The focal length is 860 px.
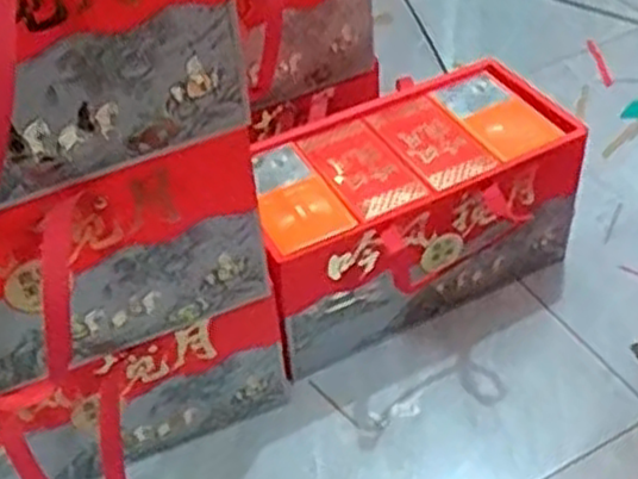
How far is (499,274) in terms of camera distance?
1.10 m

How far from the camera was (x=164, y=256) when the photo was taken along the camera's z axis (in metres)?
0.77

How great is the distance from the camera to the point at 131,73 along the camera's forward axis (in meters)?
0.64

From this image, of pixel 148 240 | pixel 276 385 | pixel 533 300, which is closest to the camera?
pixel 148 240

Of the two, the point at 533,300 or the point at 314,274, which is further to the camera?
the point at 533,300

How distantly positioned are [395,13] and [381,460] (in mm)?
969

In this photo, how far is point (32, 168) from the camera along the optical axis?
0.64m

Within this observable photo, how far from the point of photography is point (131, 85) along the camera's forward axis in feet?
2.13

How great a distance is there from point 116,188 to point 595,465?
58.2 cm

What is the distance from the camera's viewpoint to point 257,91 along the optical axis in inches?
39.22

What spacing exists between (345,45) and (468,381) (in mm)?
457

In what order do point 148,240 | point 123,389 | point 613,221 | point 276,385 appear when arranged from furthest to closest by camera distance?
point 613,221 → point 276,385 → point 123,389 → point 148,240

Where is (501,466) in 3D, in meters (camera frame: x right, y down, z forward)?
(0.197, 0.244, 0.927)

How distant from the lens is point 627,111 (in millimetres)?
1420

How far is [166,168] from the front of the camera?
28.02 inches

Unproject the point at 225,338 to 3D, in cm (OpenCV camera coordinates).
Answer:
(-9.6, 10.2, 87.6)

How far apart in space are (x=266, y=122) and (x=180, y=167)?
1.361 ft

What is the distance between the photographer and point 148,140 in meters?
0.69

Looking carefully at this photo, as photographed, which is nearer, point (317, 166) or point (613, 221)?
point (317, 166)

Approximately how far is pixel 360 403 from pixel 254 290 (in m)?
0.25

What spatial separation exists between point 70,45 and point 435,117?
56.4cm

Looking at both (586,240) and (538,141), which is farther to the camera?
(586,240)

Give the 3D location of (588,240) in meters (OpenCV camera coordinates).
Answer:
(0.375, 0.001, 1.200)
